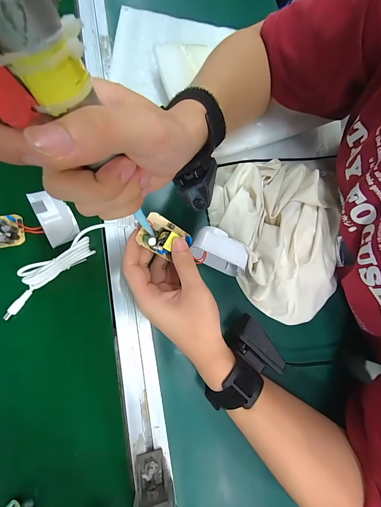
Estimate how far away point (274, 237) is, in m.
0.277
